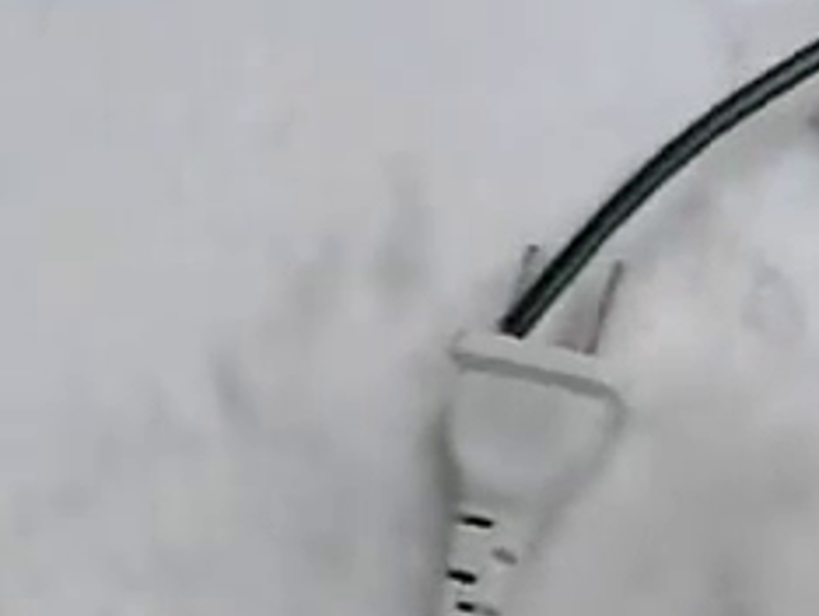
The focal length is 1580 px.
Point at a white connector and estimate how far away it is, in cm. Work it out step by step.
Pixel: (537, 414)
Opposite edges: (449, 451), (602, 457)
Size in pixels = √((602 − 449)² + (457 − 451)²) = 153 px
Physical size ≈ 1.9 cm
Distance from the camera = focal length × physical size ÷ size in pixels = 1580 × 1.9 ÷ 153 = 19.6 cm
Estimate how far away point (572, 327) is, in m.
0.211
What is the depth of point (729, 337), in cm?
20.6
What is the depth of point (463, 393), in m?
0.201
